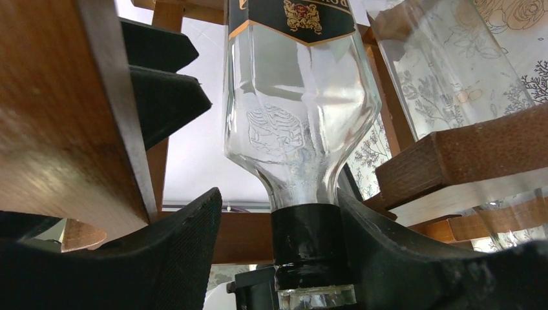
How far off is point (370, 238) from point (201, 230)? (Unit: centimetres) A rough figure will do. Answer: 6 centimeters
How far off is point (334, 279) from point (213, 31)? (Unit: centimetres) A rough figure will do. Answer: 39 centimeters
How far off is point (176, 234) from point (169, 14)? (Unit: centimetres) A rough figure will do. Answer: 20 centimeters
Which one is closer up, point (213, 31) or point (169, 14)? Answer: point (169, 14)
